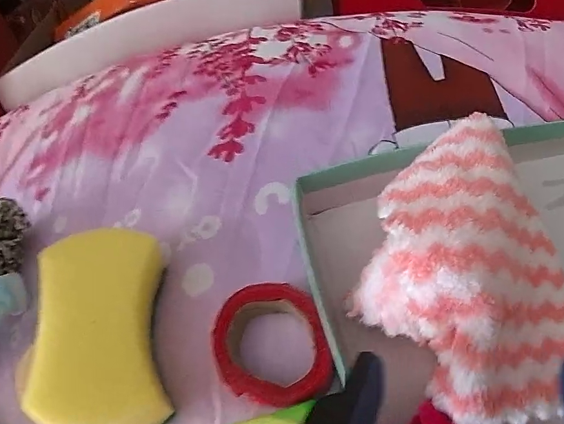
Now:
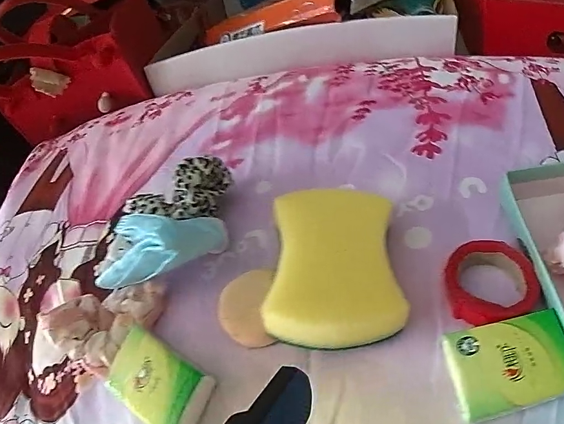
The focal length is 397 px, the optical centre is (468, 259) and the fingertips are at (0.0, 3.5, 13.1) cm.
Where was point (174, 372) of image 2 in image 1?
out of view
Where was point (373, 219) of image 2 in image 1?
[130, 269]
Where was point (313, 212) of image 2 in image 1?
[72, 266]
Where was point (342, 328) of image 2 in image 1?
out of view
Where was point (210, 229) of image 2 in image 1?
out of view
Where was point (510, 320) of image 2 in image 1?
[289, 409]
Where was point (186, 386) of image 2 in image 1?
out of view
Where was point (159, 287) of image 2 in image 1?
out of view
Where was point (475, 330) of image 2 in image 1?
out of view
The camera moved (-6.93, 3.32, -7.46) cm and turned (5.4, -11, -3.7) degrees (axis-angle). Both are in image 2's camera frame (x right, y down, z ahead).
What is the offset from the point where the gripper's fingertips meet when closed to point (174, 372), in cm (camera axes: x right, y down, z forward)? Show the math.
In image 1: out of view, so can't triangulate
Estimated depth ~ 16.7 cm
Right of the camera ~ -16.1 cm
Down from the camera ~ 6.1 cm
From the fingertips = (right, down, depth) - fingertips = (-16.1, 6.1, 16.7) - (0.0, 3.5, 13.1) = (-16.1, 2.6, 3.6) cm
Would closing now pinch that exact spot? no
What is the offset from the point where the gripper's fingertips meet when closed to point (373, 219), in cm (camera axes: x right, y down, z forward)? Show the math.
In image 1: (130, 269)
Lens distortion: too large to triangulate
Estimated depth ~ 23.0 cm
Right of the camera = (x - centre x) * depth / focal length = (373 - 468) * 23.0 / 397 = -5.5 cm
Down from the camera = (y - centre y) * depth / focal length = (219 - 259) * 23.0 / 397 = -2.3 cm
From the fingertips = (right, down, depth) - fingertips = (-5.5, -2.3, 23.0) - (0.0, 3.5, 13.1) = (-5.5, -5.8, 9.9) cm
Would closing now pinch that exact spot? no
